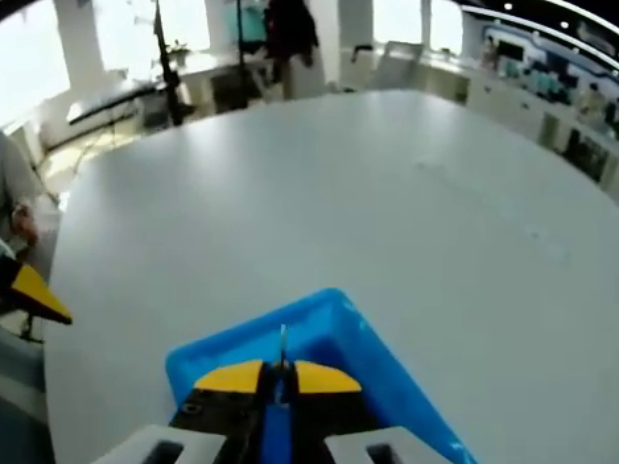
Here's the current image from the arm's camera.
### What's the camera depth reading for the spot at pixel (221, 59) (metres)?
It's roughly 2.016 m from the lens.

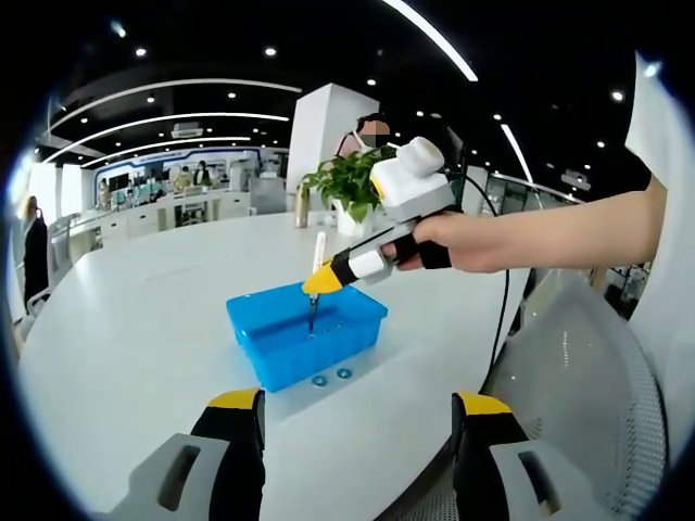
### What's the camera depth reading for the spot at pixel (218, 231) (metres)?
It's roughly 0.727 m from the lens.

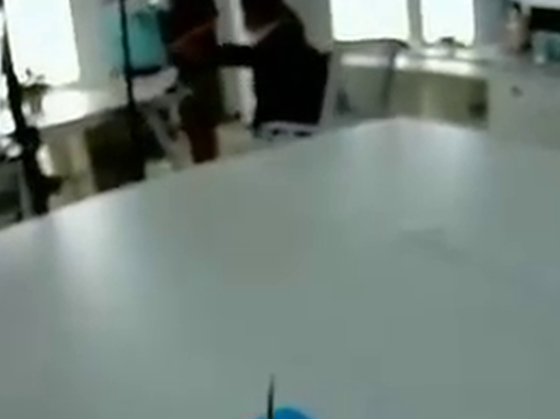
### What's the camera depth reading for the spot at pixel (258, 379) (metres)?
It's roughly 0.310 m from the lens.

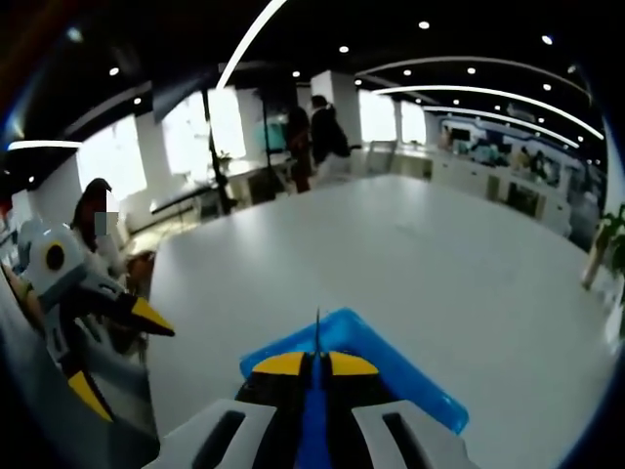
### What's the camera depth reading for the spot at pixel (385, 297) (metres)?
It's roughly 0.289 m from the lens.

